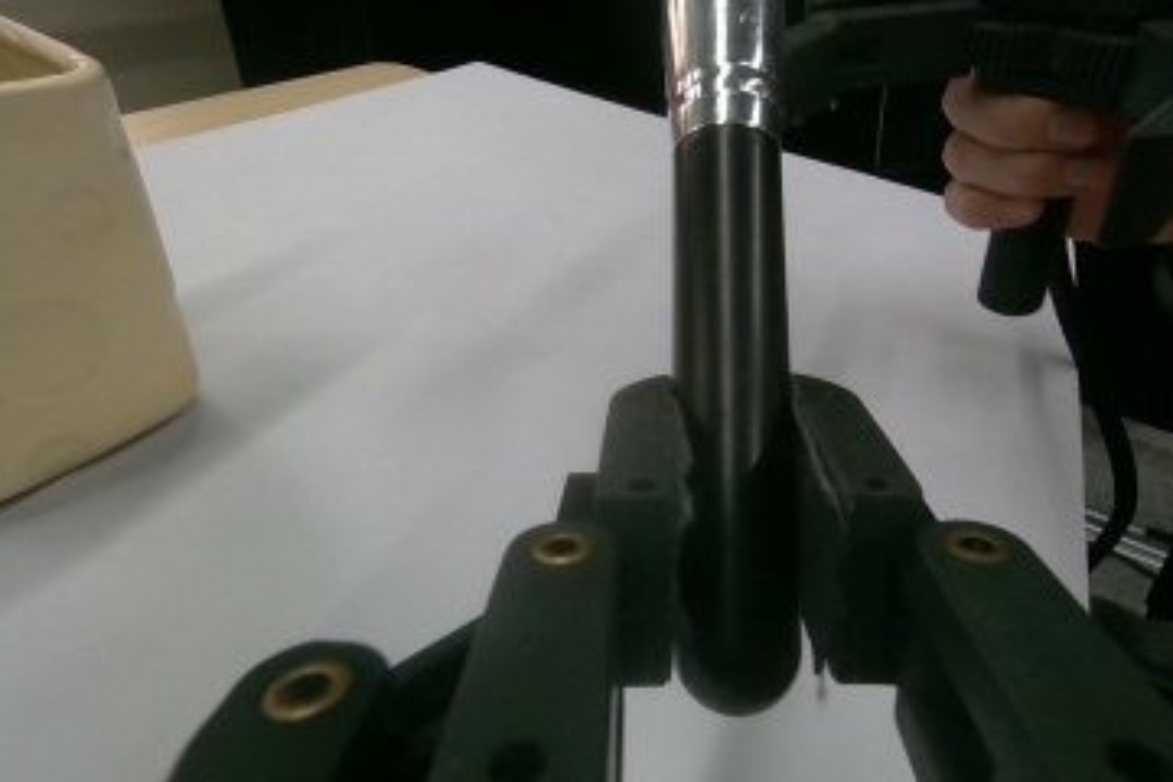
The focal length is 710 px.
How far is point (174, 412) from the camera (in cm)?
22.6
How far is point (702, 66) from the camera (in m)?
0.091
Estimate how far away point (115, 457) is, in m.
0.215
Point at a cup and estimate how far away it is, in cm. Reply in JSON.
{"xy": [83, 363], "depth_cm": 19.2}
